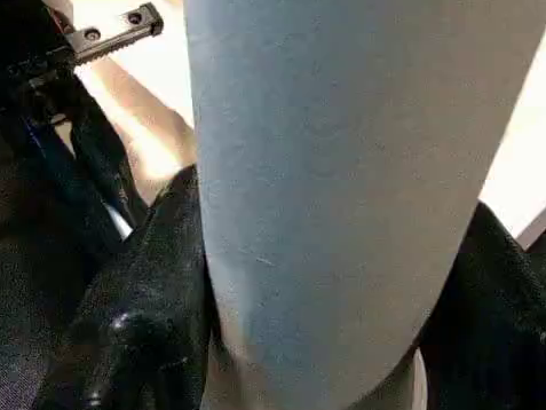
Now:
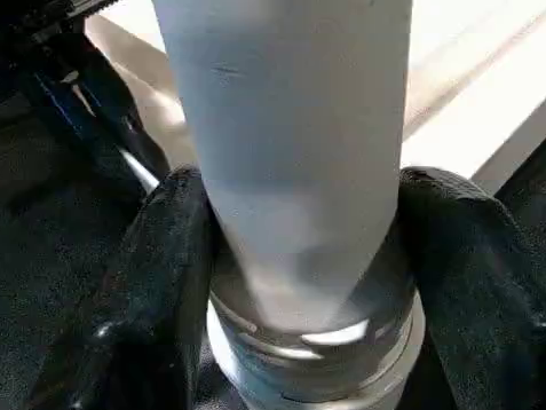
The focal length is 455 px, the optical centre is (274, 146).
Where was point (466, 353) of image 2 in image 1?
on the gripper
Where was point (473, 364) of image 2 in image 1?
on the gripper
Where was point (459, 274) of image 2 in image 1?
on the gripper
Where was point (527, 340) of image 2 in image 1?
on the gripper
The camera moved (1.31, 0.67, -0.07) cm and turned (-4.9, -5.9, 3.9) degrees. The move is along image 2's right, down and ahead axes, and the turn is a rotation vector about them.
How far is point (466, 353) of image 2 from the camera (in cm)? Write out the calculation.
Same point in image 1: it moves with the camera, so can't triangulate
Depth by eye: about 7.5 cm
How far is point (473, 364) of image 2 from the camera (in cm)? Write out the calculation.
Same point in image 1: it moves with the camera, so can't triangulate
Depth by eye: about 7.3 cm
